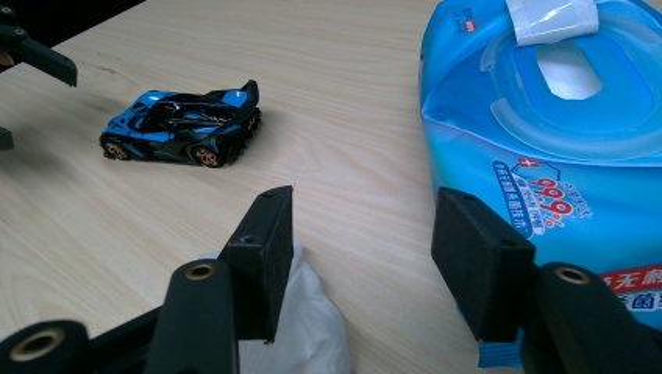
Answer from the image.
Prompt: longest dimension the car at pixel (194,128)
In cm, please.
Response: Approximately 13 centimetres

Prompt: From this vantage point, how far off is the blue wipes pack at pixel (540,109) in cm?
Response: Approximately 16 centimetres

